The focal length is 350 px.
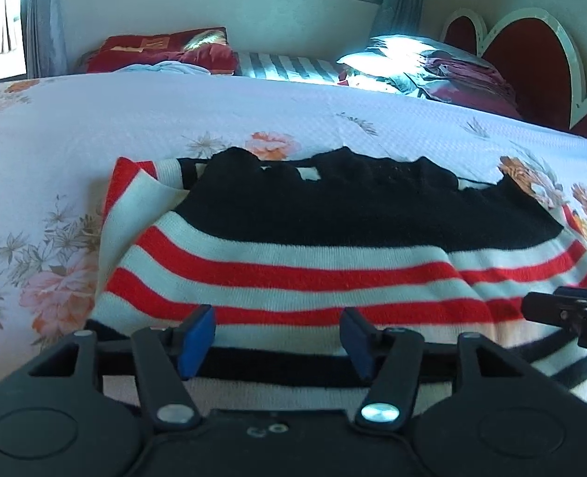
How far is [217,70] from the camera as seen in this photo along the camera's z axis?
4.025 feet

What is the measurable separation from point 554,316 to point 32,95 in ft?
2.05

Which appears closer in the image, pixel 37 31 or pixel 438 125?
pixel 438 125

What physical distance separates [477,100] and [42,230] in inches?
44.66

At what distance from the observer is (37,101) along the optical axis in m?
0.36

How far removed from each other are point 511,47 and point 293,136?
60.47 inches

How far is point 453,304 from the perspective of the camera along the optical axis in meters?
0.20

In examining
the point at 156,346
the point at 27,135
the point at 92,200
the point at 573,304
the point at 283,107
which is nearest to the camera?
the point at 156,346

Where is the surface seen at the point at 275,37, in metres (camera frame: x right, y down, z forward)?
(-0.086, -1.065, 1.620)

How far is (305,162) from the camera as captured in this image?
32.0 cm

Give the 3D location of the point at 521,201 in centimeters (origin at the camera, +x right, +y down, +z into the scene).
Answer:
(24.8, -3.9, 31.6)

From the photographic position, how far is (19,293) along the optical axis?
0.17m

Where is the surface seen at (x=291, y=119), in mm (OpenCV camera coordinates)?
(-2, -141, 395)

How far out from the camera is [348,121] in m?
0.41

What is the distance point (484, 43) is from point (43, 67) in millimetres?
2291

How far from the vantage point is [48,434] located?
0.04m

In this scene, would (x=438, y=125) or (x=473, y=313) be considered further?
(x=438, y=125)

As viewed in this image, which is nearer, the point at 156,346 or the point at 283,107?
the point at 156,346

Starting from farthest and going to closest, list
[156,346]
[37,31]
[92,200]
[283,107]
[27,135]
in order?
[37,31], [283,107], [27,135], [92,200], [156,346]

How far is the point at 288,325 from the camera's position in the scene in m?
0.18

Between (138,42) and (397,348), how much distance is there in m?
1.74

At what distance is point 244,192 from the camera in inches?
9.86

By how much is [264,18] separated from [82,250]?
1.77 meters
